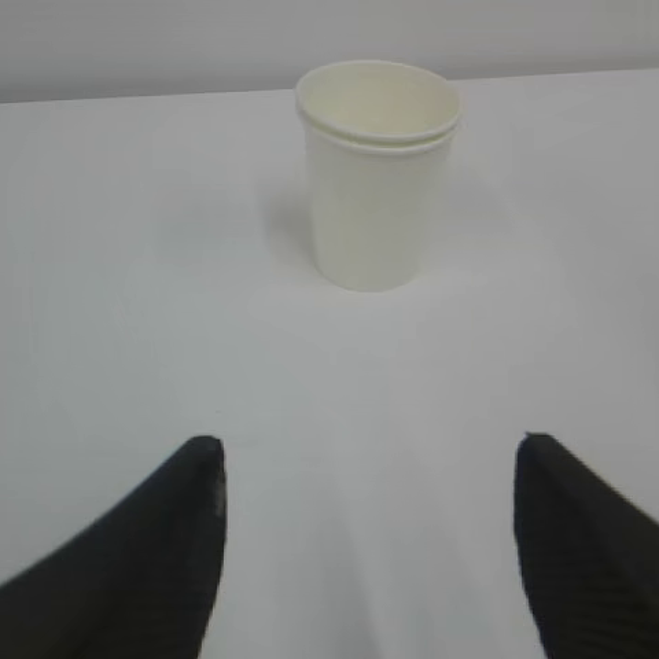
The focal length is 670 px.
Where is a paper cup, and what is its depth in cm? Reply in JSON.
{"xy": [376, 172], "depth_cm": 27.3}
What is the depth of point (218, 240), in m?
0.347
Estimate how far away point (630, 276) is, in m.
0.343
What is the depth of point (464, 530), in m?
0.231
